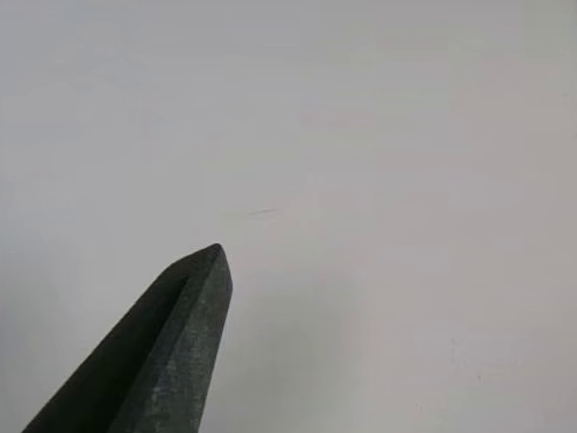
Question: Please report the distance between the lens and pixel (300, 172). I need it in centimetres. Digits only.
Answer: 28.6

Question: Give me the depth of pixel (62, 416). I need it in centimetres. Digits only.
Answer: 8.9

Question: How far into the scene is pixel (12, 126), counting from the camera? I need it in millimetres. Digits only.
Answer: 295

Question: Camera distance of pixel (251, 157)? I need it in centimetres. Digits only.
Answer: 28.8

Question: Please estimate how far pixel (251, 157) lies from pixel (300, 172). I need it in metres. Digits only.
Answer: 0.019

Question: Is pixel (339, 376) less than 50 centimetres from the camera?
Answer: yes

